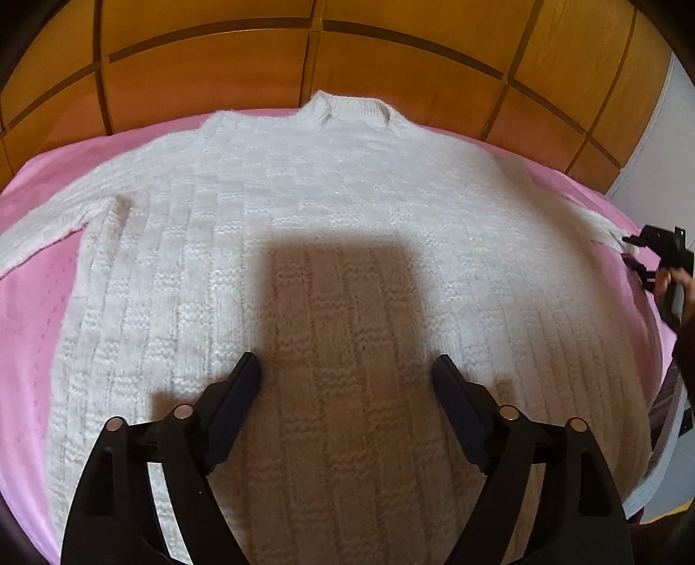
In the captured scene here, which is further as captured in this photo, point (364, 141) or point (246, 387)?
point (364, 141)

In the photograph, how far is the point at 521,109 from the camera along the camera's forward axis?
1.332 feet

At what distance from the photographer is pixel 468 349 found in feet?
0.385

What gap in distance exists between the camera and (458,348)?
0.117 m

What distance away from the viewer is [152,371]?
3.43 inches

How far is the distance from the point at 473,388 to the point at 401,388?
0.105 ft

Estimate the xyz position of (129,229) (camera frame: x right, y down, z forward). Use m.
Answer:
(-0.141, -0.039, 0.125)

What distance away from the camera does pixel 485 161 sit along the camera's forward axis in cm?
26.2

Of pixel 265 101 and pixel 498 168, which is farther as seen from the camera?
pixel 265 101

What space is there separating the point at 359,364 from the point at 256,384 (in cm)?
4.2

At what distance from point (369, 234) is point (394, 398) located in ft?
0.300

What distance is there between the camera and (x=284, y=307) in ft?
0.380

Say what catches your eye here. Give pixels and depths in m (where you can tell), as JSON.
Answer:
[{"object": "pink bed sheet", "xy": [31, 313]}, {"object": "white knitted sweater", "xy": [330, 196], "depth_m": 0.169}, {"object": "wooden panelled headboard", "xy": [217, 65]}]

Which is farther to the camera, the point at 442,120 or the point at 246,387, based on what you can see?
the point at 442,120

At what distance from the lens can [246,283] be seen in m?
0.120

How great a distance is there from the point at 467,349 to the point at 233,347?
106 mm

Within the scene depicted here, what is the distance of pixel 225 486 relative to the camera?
0.069 metres

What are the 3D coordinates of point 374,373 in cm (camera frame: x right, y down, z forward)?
(1.1, 3.4, 10.5)
